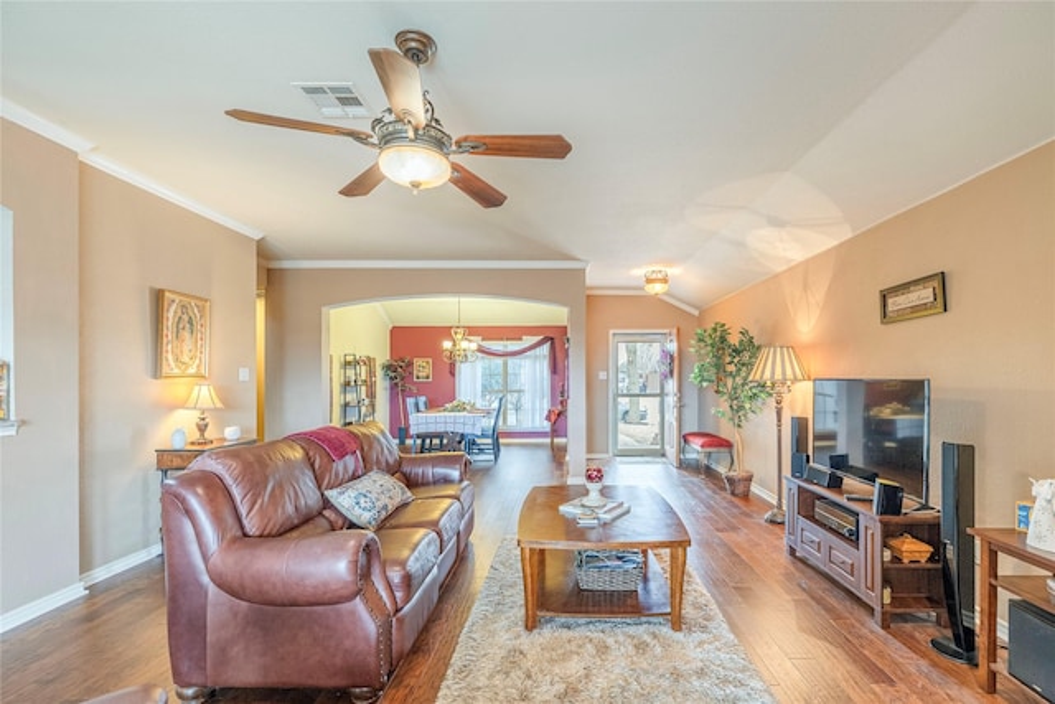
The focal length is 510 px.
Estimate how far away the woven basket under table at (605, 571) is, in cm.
280.5
